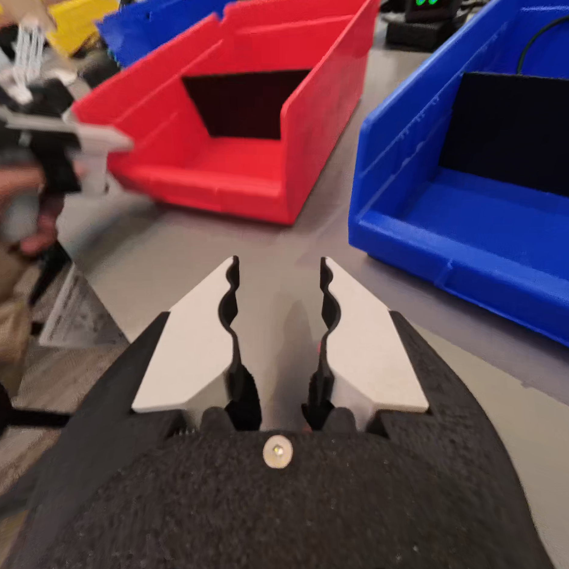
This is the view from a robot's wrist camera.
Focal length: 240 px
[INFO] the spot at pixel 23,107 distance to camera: 0.431 meters.
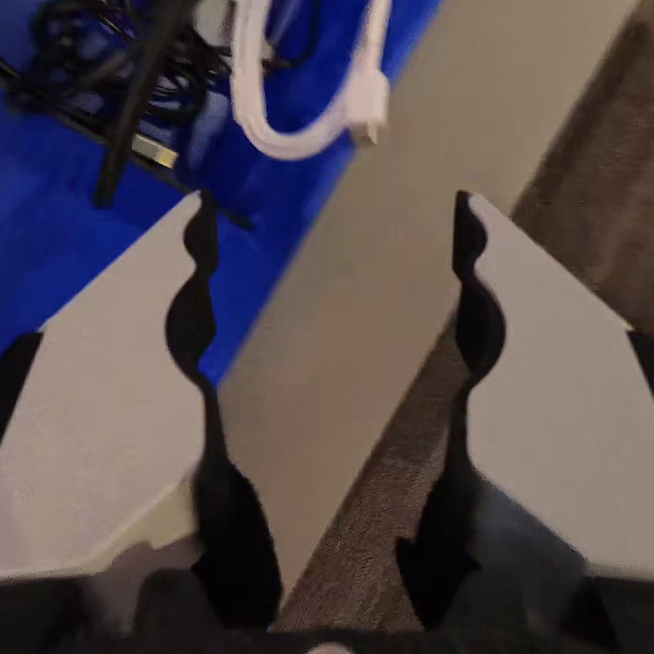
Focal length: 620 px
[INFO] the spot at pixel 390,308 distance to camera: 0.344 meters.
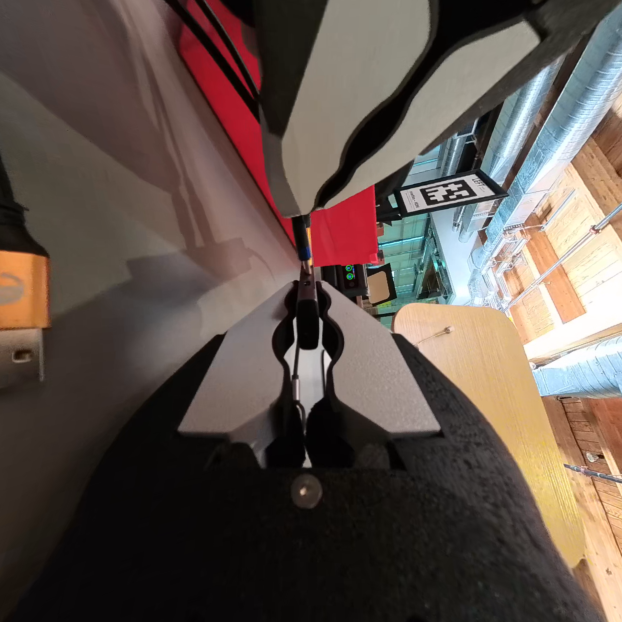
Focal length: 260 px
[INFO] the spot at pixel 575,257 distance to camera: 3.439 meters.
